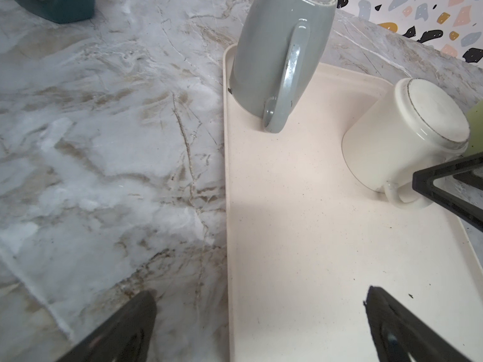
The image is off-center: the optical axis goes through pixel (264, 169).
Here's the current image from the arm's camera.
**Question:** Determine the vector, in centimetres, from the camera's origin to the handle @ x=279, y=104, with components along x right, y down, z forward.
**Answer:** (1.4, -5.8, 17.6)

